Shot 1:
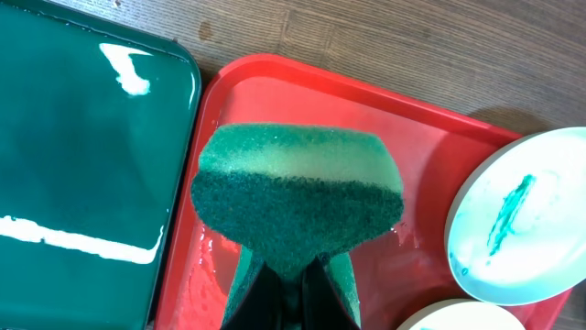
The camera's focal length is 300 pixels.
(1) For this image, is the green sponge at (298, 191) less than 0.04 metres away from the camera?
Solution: No.
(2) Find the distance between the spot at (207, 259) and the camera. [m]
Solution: 0.259 metres.
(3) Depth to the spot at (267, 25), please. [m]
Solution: 0.223 metres.
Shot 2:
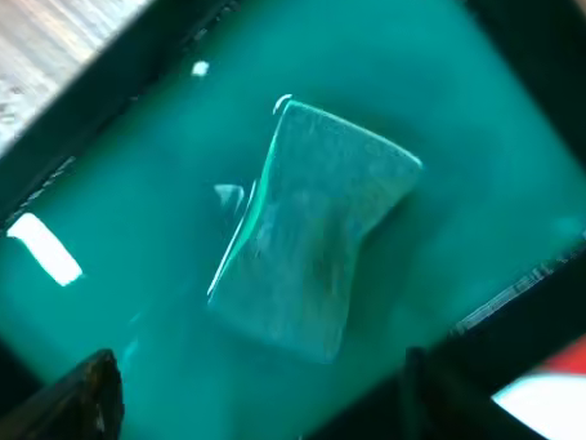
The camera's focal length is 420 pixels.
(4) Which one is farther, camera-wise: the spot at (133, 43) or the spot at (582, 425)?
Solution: The spot at (582, 425).
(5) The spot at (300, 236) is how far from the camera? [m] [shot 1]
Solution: 0.076 metres.
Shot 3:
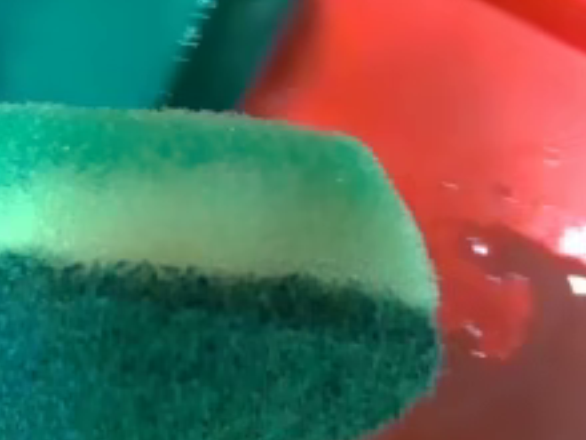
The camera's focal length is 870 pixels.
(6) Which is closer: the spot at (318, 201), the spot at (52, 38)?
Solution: The spot at (318, 201).
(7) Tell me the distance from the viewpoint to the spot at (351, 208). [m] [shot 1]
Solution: 0.074 metres.
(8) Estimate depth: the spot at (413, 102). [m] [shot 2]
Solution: 0.177 metres.
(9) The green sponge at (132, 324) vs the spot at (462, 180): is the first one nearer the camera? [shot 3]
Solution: Yes.
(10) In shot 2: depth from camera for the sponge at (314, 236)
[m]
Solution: 0.162 metres.
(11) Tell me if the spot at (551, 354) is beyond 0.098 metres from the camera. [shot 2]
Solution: Yes.
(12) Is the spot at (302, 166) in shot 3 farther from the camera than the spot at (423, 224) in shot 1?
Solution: No.
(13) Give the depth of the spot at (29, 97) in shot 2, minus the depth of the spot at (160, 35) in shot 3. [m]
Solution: -0.049 metres.
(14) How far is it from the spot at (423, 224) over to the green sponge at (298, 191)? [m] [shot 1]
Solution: 0.248 metres.
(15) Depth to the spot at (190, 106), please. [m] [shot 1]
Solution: 0.225 metres.
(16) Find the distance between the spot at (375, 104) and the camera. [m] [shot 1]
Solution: 0.241 metres.
